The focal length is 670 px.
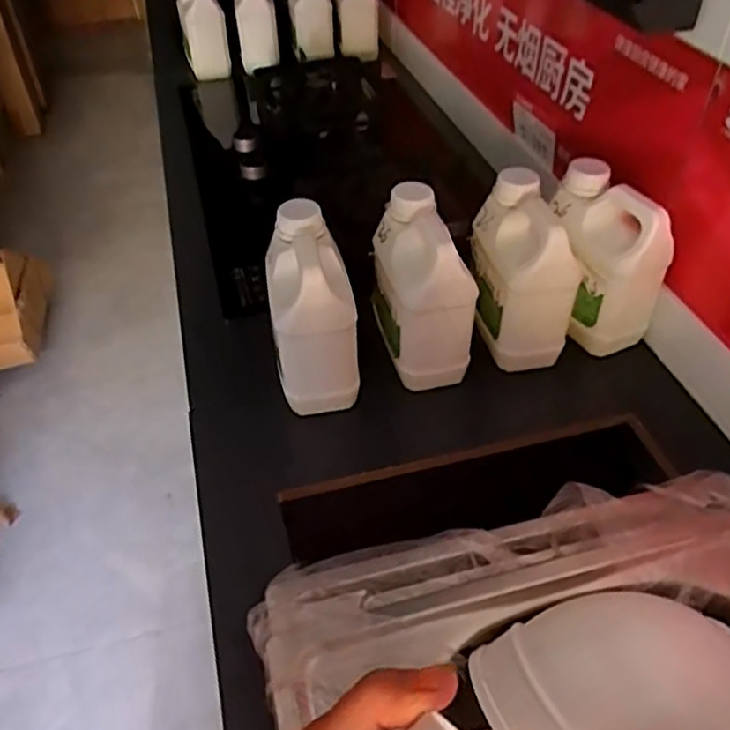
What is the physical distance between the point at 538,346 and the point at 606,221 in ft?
0.466

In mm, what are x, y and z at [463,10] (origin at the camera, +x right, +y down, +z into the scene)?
(154, -557, 1045)

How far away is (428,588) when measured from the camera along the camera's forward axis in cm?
55.3

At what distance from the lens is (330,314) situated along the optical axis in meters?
0.620

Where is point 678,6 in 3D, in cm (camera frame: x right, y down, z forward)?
(26.2, -30.0, 55.6)

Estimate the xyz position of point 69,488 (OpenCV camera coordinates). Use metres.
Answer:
(-0.831, 0.348, 1.870)

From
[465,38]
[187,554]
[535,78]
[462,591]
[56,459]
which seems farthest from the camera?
[56,459]

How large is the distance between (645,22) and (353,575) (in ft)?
1.740

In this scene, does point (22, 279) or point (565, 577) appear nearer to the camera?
point (565, 577)

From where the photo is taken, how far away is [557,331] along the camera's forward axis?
689mm

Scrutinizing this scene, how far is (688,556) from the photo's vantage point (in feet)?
1.777

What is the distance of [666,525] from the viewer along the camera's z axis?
560mm

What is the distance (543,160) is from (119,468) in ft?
4.754

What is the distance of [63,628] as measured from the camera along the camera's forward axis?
1517mm

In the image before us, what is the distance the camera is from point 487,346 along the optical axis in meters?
0.719

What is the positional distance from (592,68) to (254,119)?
2.392 ft

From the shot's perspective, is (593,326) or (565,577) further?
(593,326)

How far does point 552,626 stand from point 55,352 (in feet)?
7.376

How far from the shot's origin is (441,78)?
126.7 cm

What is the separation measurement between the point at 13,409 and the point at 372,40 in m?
1.515

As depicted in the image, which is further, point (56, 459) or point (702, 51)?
point (56, 459)

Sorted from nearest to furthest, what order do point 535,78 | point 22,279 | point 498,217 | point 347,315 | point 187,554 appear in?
point 347,315
point 498,217
point 535,78
point 187,554
point 22,279

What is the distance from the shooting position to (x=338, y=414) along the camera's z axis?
72.1 cm
